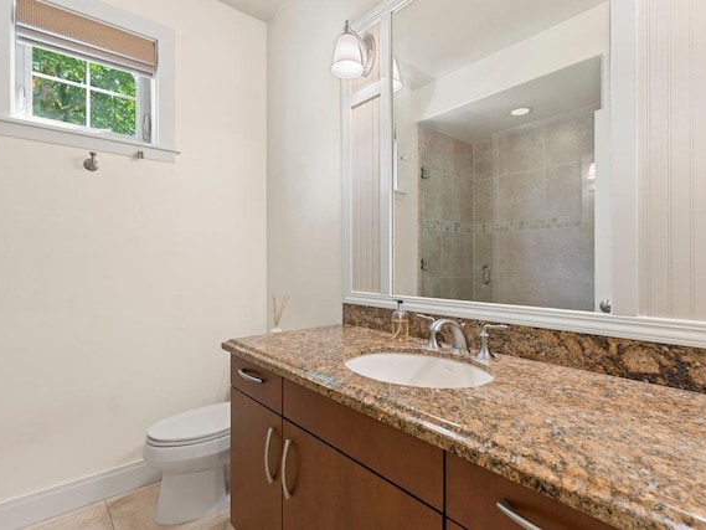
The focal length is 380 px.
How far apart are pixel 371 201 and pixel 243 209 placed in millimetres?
979

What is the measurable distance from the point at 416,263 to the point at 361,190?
1.44ft

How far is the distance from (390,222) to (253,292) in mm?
1128

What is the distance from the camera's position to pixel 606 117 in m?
1.00

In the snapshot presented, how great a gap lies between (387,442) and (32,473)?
1.79 m

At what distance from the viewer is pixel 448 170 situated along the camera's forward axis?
1.45 meters

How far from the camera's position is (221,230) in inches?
87.4

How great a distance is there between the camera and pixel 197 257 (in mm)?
2133

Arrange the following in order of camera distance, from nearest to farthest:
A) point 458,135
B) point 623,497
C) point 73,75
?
point 623,497, point 458,135, point 73,75

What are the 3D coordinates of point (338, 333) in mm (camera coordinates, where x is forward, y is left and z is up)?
(1558, 60, -281)

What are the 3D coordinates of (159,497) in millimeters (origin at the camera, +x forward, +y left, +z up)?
(1716, 867, -1041)

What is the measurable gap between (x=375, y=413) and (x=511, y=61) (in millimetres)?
1177

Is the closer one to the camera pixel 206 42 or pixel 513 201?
pixel 513 201

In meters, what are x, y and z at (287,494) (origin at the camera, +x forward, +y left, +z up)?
(1.09, 0.19, -0.66)

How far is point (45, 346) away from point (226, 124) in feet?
4.71

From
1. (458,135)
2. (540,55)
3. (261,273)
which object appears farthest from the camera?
(261,273)

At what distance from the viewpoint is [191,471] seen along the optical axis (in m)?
1.62

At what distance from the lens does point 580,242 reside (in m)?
1.07

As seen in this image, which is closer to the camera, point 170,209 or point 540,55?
point 540,55

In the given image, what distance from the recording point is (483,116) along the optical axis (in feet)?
4.34

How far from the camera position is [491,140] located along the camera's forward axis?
1295mm

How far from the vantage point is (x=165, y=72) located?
2.00 metres

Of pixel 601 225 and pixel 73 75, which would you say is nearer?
pixel 601 225
